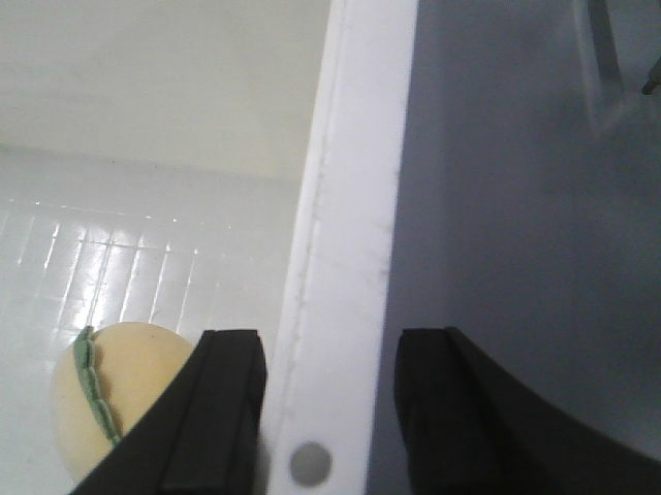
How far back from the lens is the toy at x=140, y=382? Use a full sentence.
The range from the camera to the toy at x=140, y=382 is 0.248 metres.

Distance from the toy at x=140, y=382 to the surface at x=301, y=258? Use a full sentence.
The straight-line distance between the surface at x=301, y=258 and the toy at x=140, y=382 is 0.187 metres.

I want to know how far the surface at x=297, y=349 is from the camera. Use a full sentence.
In camera coordinates, the surface at x=297, y=349 has a depth of 0.089 metres.

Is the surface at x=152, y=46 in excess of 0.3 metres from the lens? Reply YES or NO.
NO

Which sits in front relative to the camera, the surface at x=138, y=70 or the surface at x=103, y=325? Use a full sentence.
Comparing the surface at x=138, y=70 with the surface at x=103, y=325, the nearer to the camera is the surface at x=138, y=70.

